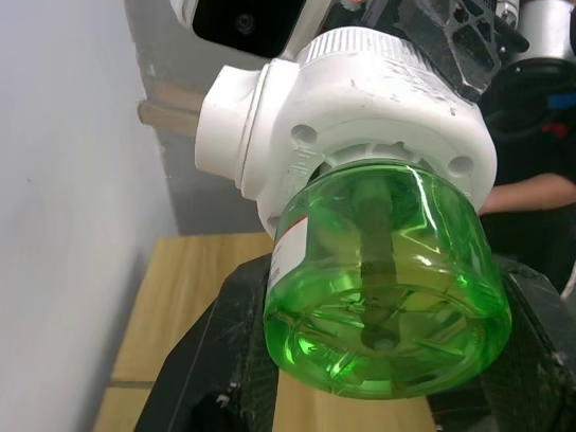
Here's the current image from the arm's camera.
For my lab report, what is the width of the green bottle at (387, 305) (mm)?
That'd be about 38 mm.
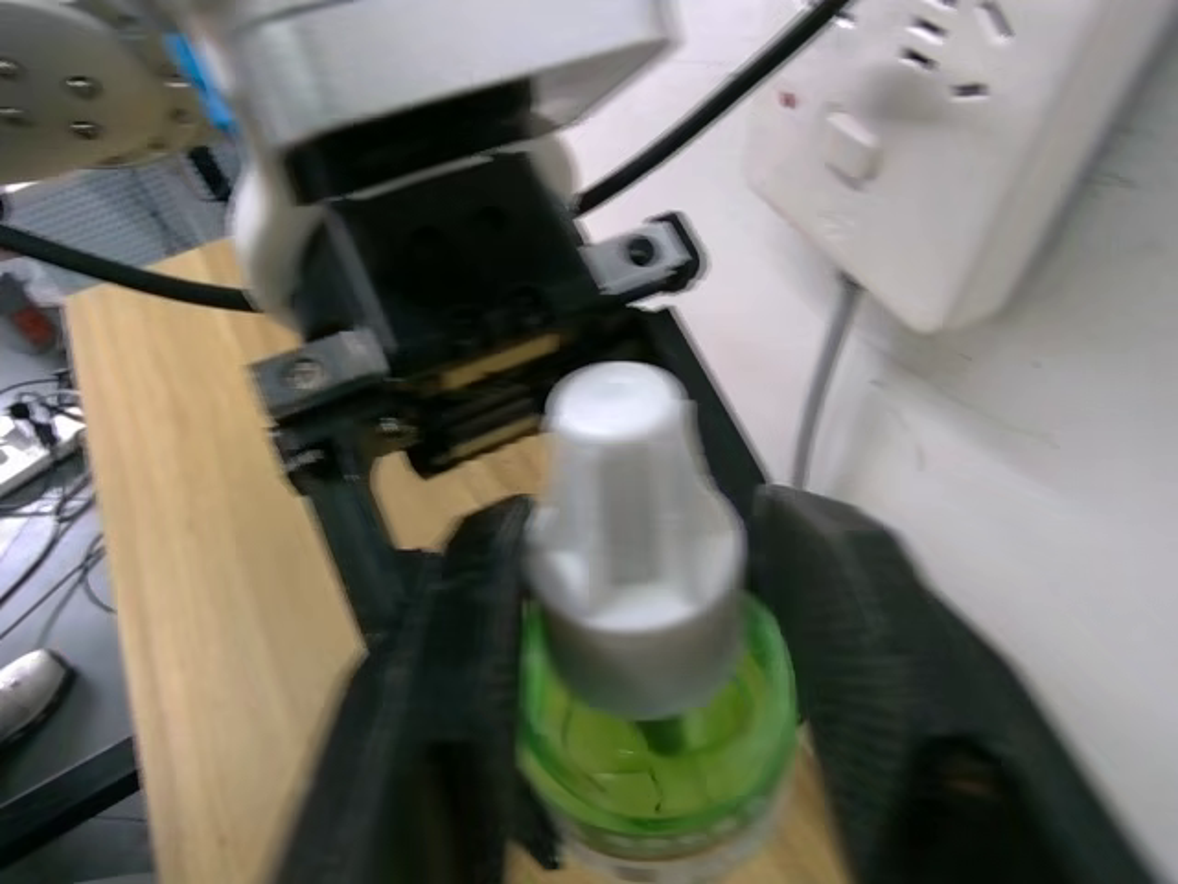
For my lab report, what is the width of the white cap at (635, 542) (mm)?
That'd be about 26 mm.
